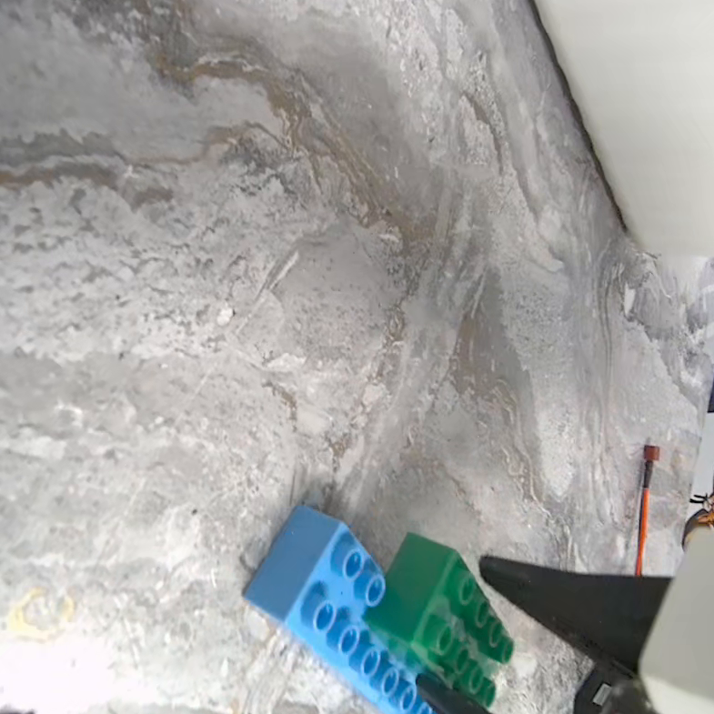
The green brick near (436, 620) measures 3.2 cm across.
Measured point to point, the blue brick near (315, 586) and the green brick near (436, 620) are 4.6 cm apart.
